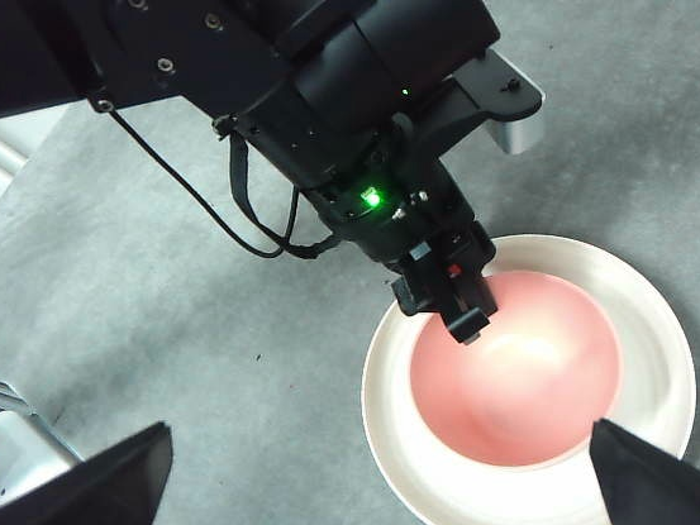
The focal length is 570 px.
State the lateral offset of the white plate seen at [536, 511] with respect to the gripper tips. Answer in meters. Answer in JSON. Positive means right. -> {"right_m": 0.090}
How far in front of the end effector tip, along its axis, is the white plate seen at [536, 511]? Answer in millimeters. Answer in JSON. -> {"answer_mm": 164}
